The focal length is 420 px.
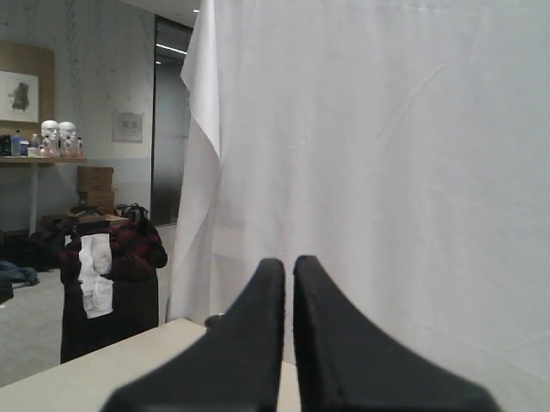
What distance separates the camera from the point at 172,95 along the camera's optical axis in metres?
5.392

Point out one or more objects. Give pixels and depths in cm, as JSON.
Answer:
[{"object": "draped chair", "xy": [112, 283], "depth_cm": 114.2}]

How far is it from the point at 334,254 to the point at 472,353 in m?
0.294

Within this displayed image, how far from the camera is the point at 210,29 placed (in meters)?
1.022

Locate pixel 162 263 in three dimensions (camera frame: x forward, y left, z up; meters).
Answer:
(1.317, 0.344, -0.235)

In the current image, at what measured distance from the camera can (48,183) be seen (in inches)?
171.69

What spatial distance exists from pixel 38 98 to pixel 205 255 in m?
3.902

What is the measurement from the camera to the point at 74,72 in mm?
4461

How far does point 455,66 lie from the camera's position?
0.724 metres

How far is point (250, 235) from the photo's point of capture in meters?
1.001

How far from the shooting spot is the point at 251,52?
98.3 cm

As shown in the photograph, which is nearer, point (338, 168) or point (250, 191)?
point (338, 168)

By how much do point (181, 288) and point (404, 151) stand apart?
2.316 feet

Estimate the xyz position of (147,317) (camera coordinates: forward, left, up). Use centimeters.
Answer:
(120.2, 35.7, -36.4)

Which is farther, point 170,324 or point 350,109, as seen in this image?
point 170,324

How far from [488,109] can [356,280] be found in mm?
393

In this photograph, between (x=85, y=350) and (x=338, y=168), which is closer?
(x=338, y=168)

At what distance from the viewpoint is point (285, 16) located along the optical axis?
3.037ft
